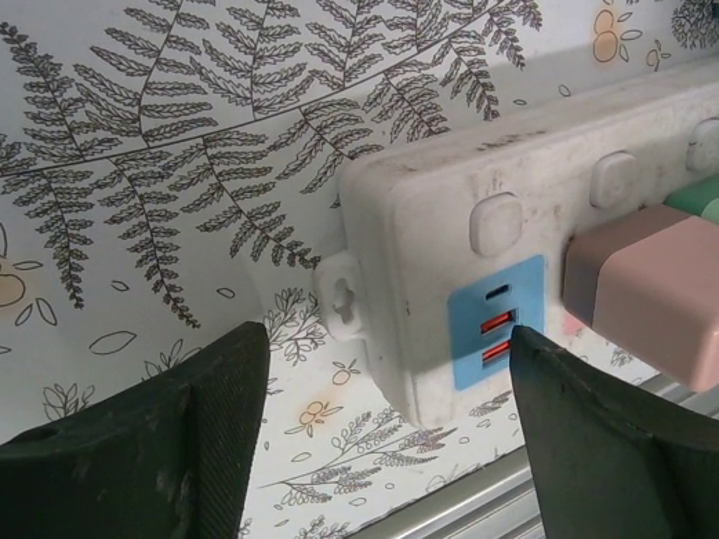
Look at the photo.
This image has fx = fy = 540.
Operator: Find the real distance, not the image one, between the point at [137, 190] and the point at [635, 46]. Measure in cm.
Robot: 16.3
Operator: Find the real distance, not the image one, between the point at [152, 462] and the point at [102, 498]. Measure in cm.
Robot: 1.3
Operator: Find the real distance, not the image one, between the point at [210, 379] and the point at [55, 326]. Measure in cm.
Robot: 5.1
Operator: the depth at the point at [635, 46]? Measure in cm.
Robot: 17.6
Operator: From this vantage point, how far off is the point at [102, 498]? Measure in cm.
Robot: 6.5
